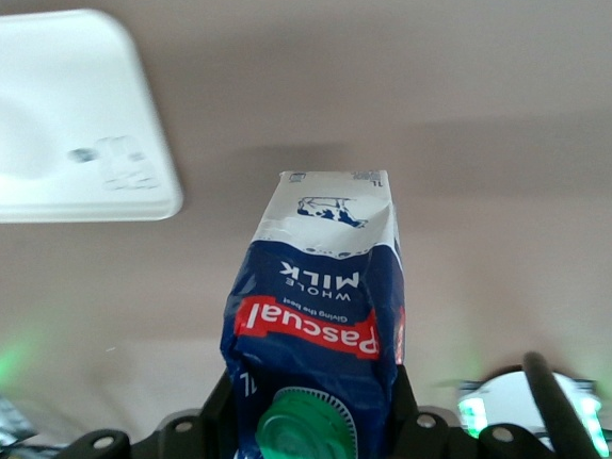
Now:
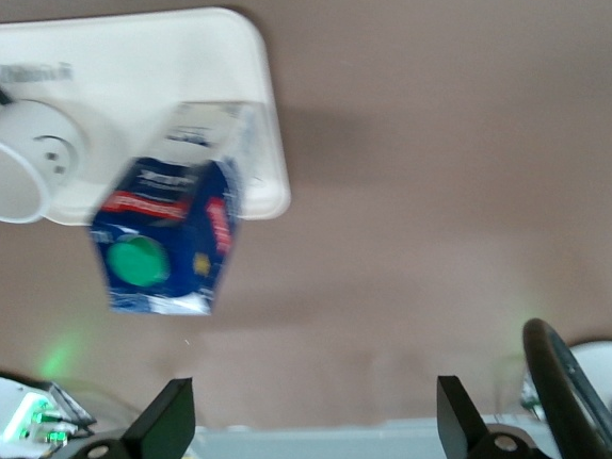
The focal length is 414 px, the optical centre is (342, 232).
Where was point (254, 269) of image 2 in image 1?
[166, 275]
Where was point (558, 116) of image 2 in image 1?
[436, 121]
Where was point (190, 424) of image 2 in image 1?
on the gripper
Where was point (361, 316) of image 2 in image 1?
hidden
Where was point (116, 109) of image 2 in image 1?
[13, 107]
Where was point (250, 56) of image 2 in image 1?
[127, 58]
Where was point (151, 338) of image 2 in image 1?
[80, 344]
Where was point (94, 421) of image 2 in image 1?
[35, 433]
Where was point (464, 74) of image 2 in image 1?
[334, 76]
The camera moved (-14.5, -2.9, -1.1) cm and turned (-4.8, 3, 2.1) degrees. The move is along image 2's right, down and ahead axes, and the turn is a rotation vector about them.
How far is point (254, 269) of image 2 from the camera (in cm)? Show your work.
Match in image 1: (166, 275)
Lens distortion: small
Without the rotation = (166, 275) rotated by (4.8, -3, -2.1) degrees = (142, 248)
Parallax in x = 142 - 254 = -112 px
Pixels from centre = 142 - 342 = -200 px
Depth = (focal length * move right - pixels from centre * move ahead) / parallax = (414 * (-14.5) - (-200) * (-1.1)) / (-112) = (-6003 - 220) / (-112) = -6223 / (-112) = 55.6 cm
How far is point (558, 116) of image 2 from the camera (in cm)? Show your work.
Match in image 1: (436, 121)
Lens distortion: small
Without the rotation = (436, 121) rotated by (4.8, -3, -2.1) degrees = (411, 81)
Parallax in x = 411 - 558 = -147 px
Pixels from centre = 411 - 342 = 69 px
Depth = (focal length * move right - pixels from centre * move ahead) / parallax = (414 * (-14.5) - 69 * (-1.1)) / (-147) = (-6003 - (-75.9)) / (-147) = -5927.1 / (-147) = 40.3 cm
